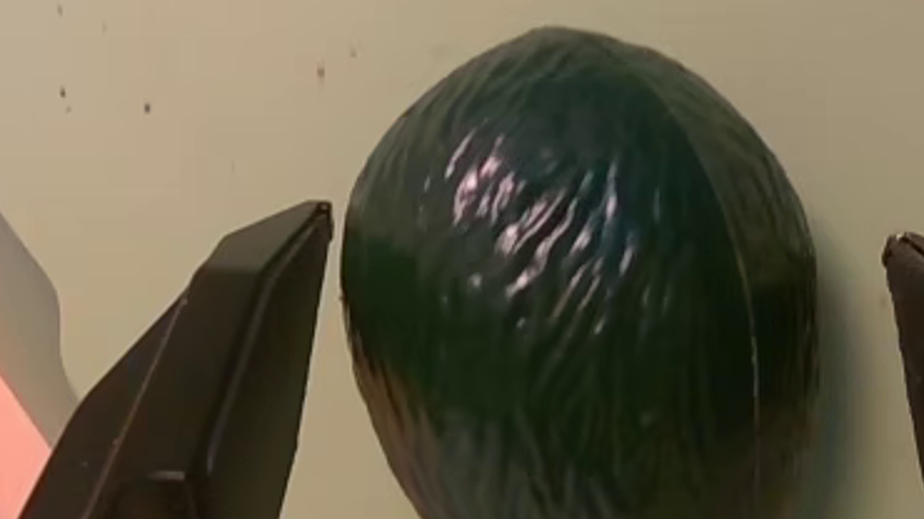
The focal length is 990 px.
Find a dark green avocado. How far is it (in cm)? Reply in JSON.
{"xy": [580, 258], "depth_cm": 10.1}
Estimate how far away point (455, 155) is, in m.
0.109
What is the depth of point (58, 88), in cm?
18.3
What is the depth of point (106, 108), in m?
0.181
